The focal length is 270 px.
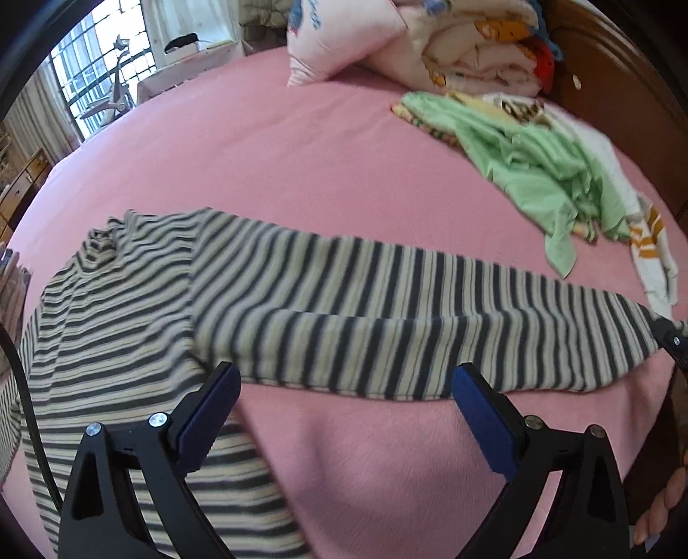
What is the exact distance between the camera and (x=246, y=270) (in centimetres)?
22.2

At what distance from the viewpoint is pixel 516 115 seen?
1.223ft

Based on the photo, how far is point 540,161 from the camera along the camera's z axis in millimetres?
246

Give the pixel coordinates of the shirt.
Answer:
(344, 310)

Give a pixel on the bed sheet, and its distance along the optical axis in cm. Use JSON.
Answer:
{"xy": [267, 163], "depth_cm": 32.4}

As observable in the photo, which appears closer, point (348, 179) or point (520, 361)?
point (520, 361)

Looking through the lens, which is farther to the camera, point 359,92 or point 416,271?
point 359,92

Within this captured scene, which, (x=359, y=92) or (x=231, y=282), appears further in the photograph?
(x=359, y=92)

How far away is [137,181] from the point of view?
0.341 m

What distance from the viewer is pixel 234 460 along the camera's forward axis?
0.450 ft

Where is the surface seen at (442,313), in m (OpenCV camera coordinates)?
(0.077, 0.017, 0.195)

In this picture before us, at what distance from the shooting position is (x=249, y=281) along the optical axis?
0.216 meters

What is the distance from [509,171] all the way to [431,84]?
1.189 ft

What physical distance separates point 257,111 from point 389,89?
0.301 m

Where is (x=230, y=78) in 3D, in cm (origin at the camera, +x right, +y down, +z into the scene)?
(-39.9, -75.8, 64.6)

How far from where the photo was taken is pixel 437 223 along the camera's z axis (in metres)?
0.258

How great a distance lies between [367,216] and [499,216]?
6.24 inches

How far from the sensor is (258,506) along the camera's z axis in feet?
0.403

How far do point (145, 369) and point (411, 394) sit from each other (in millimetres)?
217
